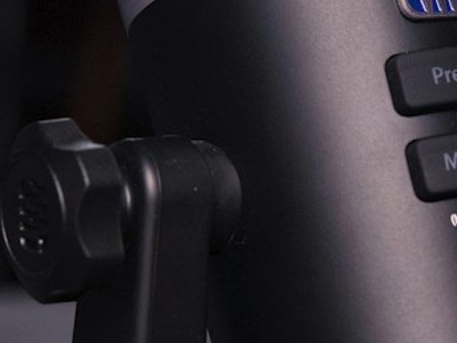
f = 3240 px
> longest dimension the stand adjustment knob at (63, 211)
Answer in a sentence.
Judging from the image, the stand adjustment knob at (63, 211) is about 2.3 centimetres long.
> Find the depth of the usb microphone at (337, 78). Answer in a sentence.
Looking through the camera, the usb microphone at (337, 78) is about 42.3 centimetres away.
